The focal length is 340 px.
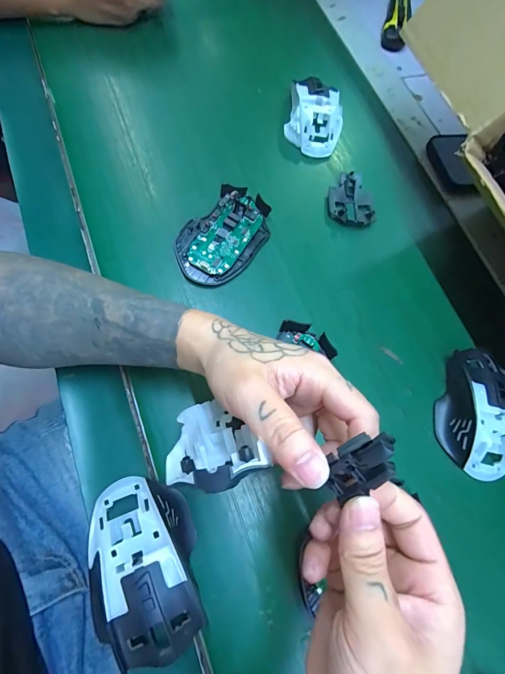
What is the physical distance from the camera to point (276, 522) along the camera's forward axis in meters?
0.276

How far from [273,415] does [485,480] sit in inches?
9.74

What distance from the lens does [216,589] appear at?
25.6 cm

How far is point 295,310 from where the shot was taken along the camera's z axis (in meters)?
0.341

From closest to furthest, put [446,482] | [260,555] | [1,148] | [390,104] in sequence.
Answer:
[260,555], [446,482], [390,104], [1,148]

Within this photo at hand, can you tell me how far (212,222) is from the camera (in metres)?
0.349

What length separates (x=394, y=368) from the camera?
0.331 m

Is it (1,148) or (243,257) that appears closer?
(243,257)

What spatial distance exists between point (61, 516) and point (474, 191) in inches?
23.66

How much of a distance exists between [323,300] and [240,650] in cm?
29.0

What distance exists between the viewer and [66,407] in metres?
0.290

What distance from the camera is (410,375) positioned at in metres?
0.330

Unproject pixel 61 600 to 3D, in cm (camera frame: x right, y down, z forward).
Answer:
(-18.1, 25.0, 32.8)

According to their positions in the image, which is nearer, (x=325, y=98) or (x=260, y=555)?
(x=260, y=555)

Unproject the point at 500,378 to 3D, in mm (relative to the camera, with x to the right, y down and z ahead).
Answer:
(222, 37, 309)

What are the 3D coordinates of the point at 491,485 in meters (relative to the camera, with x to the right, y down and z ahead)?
(0.209, 0.130, 0.302)

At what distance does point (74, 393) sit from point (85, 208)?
314 mm

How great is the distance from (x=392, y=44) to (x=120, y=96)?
39.1 cm

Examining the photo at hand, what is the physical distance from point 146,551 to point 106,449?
0.087 m

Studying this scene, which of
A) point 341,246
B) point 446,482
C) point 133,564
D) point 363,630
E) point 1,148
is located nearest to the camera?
point 363,630

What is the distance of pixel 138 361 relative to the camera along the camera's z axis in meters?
0.256

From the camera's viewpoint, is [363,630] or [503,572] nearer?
[363,630]

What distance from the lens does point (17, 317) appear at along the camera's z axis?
0.239m
